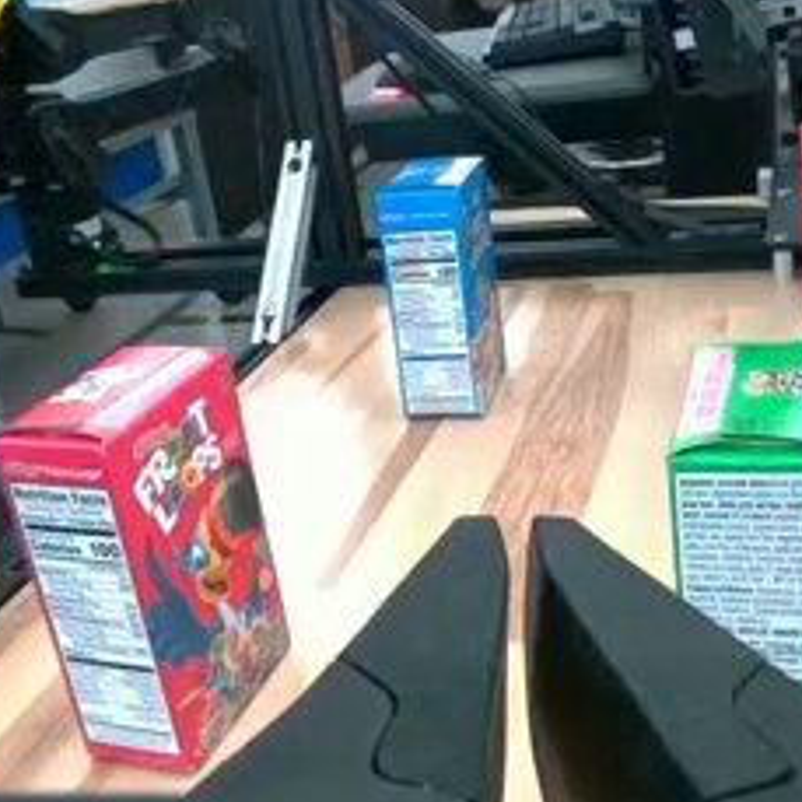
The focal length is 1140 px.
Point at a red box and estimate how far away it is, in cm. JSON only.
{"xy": [127, 474], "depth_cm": 33.0}
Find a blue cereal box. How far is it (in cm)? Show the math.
Pixel: (439, 250)
Endpoints: (428, 164), (456, 414)
Apparent size = √((456 - 428)² + (414 - 164)²) = 252 px
True size ≈ 12.7 cm
Distance from the camera = focal length · true size / apparent size = 1140 · 12.7 / 252 = 57.5 cm
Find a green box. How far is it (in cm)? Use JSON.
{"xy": [765, 474], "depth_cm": 25.5}
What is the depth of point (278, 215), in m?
0.754
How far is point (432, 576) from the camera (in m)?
0.090
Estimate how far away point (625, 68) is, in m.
1.170
